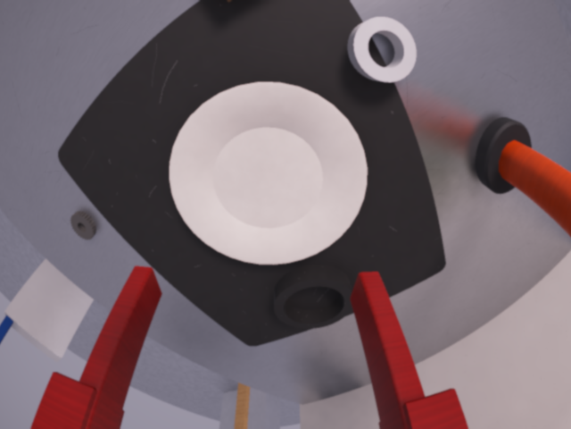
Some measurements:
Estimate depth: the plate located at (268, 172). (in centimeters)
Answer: About 22.9 cm from the camera.
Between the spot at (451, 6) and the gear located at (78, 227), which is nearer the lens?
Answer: the spot at (451, 6)
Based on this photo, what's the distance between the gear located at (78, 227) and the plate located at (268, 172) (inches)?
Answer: Estimated: 10.1 in.
